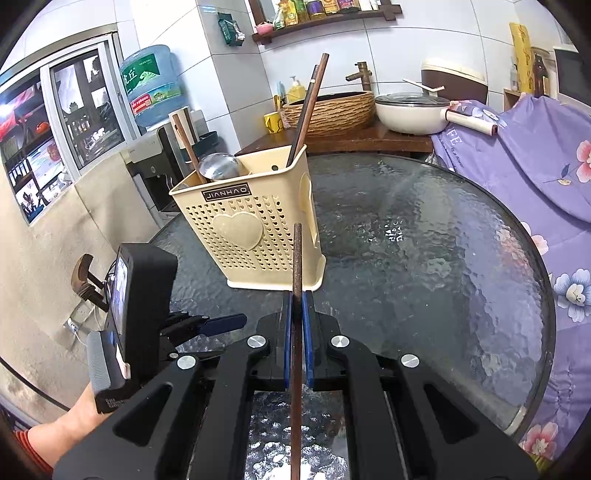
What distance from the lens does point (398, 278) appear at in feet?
0.828

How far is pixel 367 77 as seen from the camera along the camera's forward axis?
2.684 ft

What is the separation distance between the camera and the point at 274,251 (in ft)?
0.788

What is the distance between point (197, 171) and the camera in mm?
249

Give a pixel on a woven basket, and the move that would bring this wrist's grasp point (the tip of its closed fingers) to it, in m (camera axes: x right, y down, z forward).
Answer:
(332, 111), offset (0.131, -0.482, 0.571)

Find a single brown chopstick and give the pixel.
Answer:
[297,266]

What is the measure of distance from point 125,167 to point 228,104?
62.2 cm

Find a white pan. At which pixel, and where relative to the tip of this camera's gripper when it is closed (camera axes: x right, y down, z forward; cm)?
(409, 111), offset (35.8, -43.5, 43.6)

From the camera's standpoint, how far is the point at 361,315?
0.751 ft

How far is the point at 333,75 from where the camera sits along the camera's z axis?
0.936 meters

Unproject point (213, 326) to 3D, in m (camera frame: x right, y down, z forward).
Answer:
(-0.084, 0.090, 0.210)

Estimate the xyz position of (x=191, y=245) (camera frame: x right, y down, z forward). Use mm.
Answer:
(-208, 14, 424)

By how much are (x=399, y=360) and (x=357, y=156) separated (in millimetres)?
598

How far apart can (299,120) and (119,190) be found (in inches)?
44.19

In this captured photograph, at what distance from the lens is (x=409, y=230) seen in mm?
312

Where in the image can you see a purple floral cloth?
(535, 159)

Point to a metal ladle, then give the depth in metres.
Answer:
[218, 166], 0.225 metres

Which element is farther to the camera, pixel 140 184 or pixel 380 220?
pixel 140 184

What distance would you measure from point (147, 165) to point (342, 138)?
2.895 feet

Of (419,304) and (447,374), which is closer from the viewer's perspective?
(447,374)

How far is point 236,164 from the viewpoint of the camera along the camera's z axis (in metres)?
0.231

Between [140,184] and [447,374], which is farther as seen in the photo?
[140,184]

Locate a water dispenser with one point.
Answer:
(155, 159)
